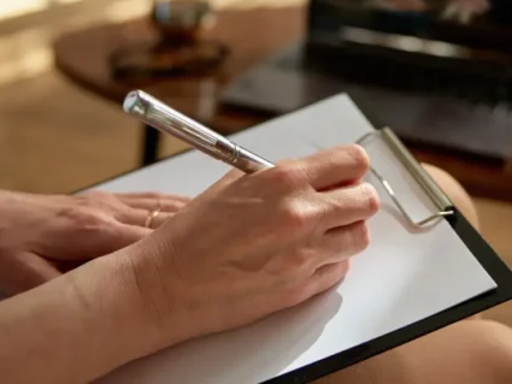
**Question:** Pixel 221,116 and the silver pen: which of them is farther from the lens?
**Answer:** pixel 221,116

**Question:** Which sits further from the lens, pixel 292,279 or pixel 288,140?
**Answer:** pixel 288,140

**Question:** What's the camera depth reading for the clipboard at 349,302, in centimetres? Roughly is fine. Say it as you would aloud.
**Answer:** seventy-four centimetres

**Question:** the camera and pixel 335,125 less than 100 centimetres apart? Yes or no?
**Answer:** yes

